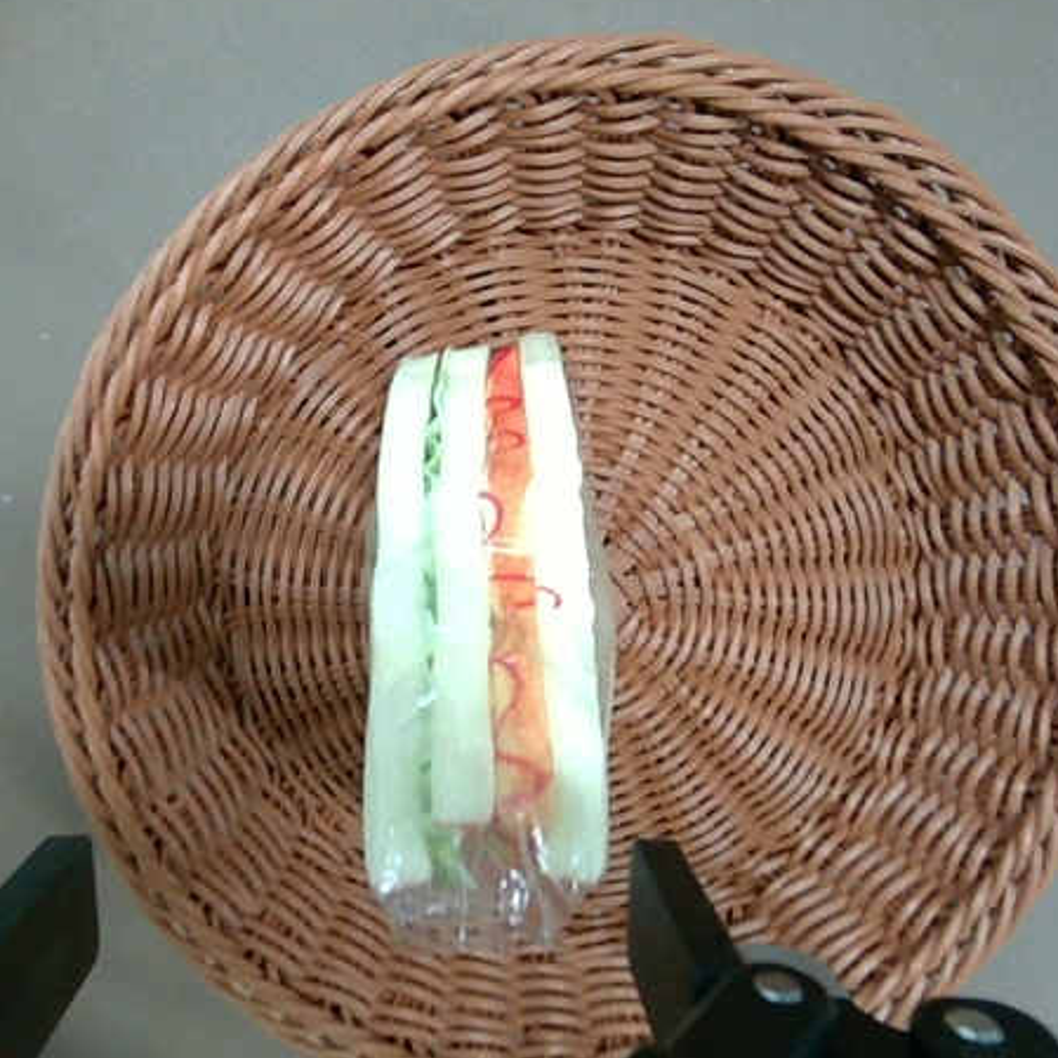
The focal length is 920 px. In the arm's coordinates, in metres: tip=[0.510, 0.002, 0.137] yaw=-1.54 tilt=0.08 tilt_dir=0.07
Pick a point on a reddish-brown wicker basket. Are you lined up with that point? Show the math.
Reddish-brown wicker basket: at (856, 576)
Going straight down, the gripper lands at: (375, 824)
Offset right in the picture ≈ 0.142 m
Offset up in the picture ≈ 0.035 m
Picture right, in the arm's axes = (cos(yaw), sin(yaw)) = (cos(-1.54), sin(-1.54)) = (0.031, -1.000)
Picture up, in the arm's axes = (-sin(yaw), cos(yaw)) = (1.000, 0.031)
Move = offset right * picture right + offset up * picture up = 0.142 * (0.031, -1.000) + 0.035 * (1.000, 0.031) = (0.039, -0.141) m
Goal = tip + move = (0.510, 0.002) + (0.039, -0.141) = (0.549, -0.139) m
Length of the move = sqrt(0.039^2 + (-0.141)^2) = 0.146 m
Lined up (within 0.02 m)? 0.146 >= 0.02, so no
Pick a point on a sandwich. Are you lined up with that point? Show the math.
Sandwich: at (484, 632)
Going straight down, the gripper lands at: (375, 824)
Offset right in the picture ≈ 0.023 m
Offset up in the picture ≈ 0.033 m
Picture right, in the arm's axes = (cos(yaw), sin(yaw)) = (cos(-1.54), sin(-1.54)) = (0.031, -1.000)
Picture up, in the arm's axes = (-sin(yaw), cos(yaw)) = (1.000, 0.031)
Move = offset right * picture right + offset up * picture up = 0.023 * (0.031, -1.000) + 0.033 * (1.000, 0.031) = (0.034, -0.022) m
Goal = tip + move = (0.510, 0.002) + (0.034, -0.022) = (0.544, -0.020) m
Length of the move = sqrt(0.034^2 + (-0.022)^2) = 0.040 m
Lined up (within 0.02 m)? 0.040 >= 0.02, so no
